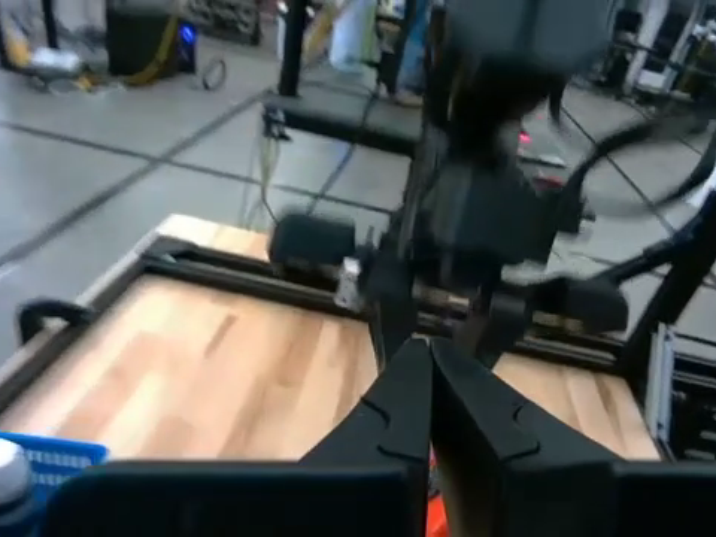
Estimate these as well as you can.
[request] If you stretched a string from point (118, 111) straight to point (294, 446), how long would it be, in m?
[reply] 3.767m
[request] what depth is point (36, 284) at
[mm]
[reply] 1953mm
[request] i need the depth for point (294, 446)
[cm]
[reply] 51.0cm
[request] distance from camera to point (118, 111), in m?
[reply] 3.609m
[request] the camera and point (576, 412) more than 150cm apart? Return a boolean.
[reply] false
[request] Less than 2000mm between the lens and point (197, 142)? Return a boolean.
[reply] false
